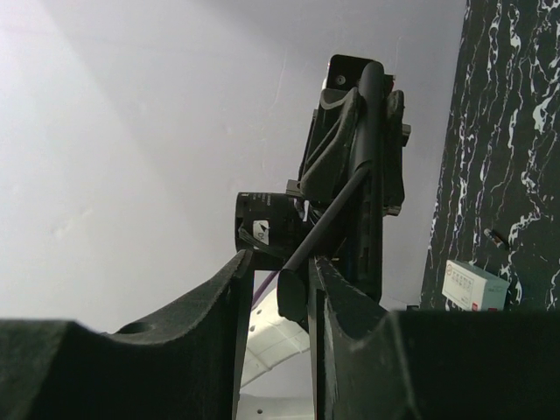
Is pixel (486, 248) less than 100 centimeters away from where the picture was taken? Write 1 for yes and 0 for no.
1
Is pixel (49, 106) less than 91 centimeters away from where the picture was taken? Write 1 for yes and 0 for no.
1
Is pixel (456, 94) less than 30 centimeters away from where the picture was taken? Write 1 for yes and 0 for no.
0
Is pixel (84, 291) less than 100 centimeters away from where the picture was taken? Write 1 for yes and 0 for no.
1
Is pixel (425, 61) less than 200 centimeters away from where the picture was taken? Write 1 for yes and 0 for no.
1
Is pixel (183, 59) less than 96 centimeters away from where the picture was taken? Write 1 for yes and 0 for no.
1
